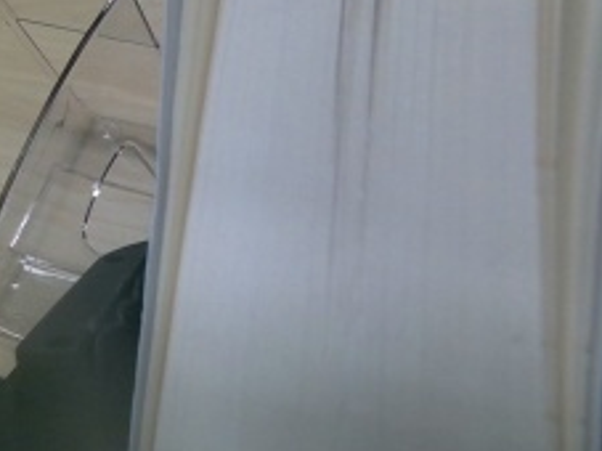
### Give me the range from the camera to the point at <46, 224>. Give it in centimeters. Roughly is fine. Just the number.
23

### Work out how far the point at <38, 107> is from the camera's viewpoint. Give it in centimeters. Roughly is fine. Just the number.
37

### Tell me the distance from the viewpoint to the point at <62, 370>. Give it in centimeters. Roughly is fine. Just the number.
7

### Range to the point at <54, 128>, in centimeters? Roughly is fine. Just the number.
21

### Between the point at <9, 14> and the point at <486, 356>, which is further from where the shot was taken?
point at <9, 14>

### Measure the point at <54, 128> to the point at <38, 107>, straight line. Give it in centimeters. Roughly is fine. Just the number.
18

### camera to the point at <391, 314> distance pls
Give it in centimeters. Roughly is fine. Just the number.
6

